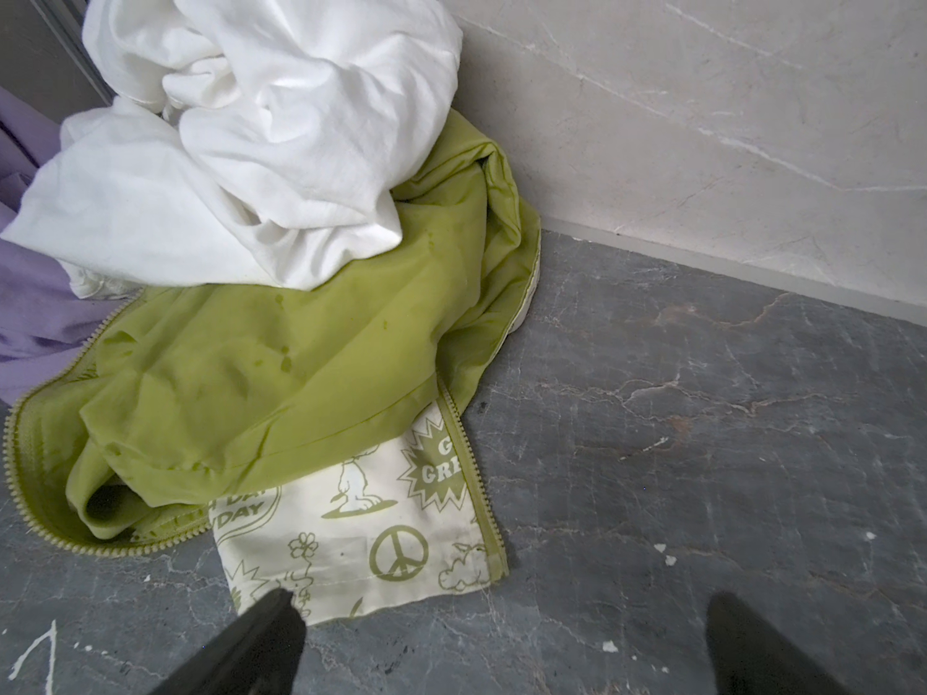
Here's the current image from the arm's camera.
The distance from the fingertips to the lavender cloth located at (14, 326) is 14.0 inches.
